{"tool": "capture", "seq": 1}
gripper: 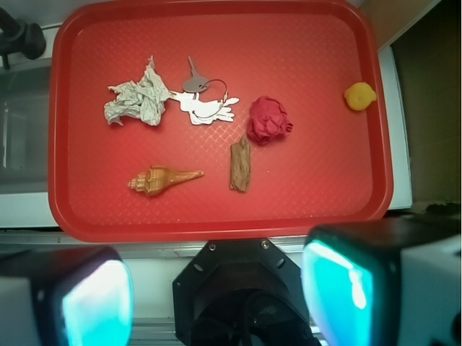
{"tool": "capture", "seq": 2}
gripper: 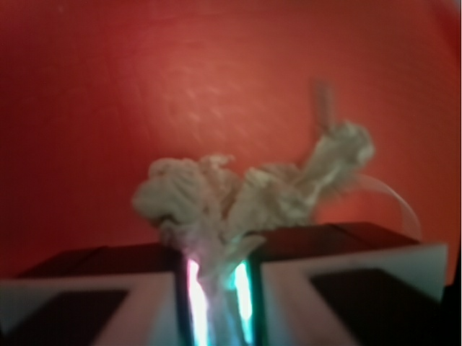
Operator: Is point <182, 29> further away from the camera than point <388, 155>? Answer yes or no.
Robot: No
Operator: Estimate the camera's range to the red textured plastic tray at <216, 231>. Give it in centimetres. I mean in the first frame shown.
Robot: 25.8
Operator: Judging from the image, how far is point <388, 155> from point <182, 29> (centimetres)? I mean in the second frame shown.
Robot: 10.3
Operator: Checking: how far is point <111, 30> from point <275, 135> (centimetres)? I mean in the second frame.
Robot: 6.9
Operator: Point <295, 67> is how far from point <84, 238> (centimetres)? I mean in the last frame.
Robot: 10.2
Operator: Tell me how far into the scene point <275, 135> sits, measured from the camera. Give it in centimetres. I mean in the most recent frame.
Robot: 9.3
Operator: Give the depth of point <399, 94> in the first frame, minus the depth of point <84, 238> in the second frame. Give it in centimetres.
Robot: 20.5
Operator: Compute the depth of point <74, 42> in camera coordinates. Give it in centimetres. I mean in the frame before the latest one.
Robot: 28.0
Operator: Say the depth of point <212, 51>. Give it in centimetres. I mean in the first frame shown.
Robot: 28.3
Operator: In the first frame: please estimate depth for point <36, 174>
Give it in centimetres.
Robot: 28.5
